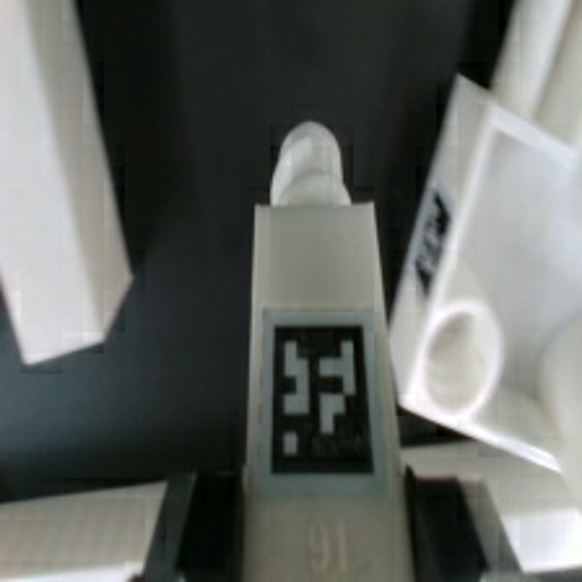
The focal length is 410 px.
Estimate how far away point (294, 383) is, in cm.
7.5
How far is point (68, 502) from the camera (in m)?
0.20
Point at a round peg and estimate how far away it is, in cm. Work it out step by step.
Pixel: (307, 164)
Endpoints: (279, 163), (341, 163)
Size in pixels = 341 − 279 = 62 px
Physical size ≈ 1.6 cm
Distance = focal length × physical size ÷ size in pixels = 410 × 1.6 ÷ 62 = 10.6 cm
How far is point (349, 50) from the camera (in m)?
0.16
